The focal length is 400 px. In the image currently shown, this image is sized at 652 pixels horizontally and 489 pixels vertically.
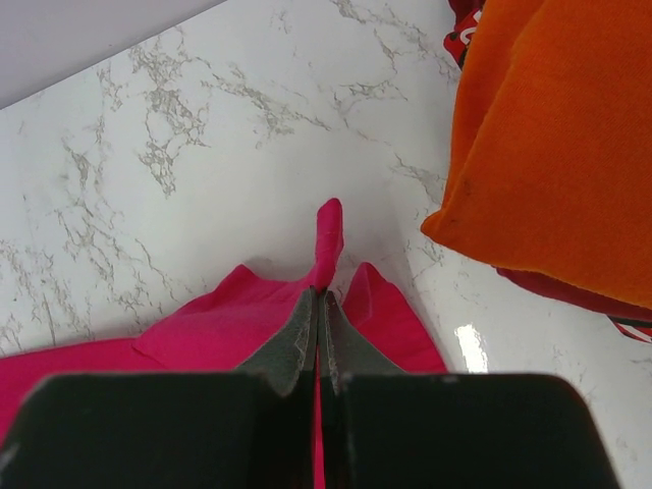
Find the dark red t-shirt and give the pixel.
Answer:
(571, 290)

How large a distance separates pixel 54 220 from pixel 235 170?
0.609 feet

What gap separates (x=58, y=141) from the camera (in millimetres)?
362

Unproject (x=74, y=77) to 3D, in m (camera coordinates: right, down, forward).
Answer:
(-0.227, -0.153, 0.359)

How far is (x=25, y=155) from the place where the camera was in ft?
1.218

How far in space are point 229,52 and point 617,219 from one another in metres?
0.302

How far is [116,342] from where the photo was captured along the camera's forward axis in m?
0.330

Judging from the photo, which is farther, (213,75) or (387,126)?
(213,75)

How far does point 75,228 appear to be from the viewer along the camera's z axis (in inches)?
13.95

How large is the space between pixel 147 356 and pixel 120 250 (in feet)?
0.314

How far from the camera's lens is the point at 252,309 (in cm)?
28.6

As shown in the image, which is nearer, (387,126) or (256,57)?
(387,126)

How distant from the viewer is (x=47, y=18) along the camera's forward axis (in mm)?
298

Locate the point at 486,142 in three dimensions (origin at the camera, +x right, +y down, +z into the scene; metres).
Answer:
(0.048, -0.031, 0.118)

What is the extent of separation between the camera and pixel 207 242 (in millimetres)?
321

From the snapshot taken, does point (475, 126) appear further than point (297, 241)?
No

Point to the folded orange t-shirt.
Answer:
(550, 143)

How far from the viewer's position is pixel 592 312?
9.89 inches

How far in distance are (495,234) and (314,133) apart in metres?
0.199
